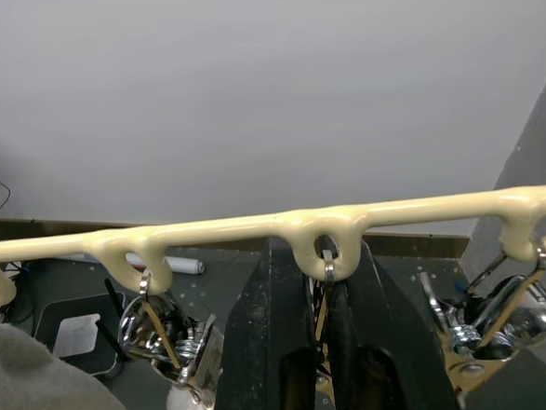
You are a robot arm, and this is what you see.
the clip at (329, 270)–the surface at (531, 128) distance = 36.8 inches
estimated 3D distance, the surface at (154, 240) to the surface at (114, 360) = 37.0 inches
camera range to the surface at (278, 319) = 2.6 inches
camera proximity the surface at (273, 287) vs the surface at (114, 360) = the surface at (273, 287)
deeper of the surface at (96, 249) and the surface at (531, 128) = the surface at (531, 128)
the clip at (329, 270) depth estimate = 2.9 inches
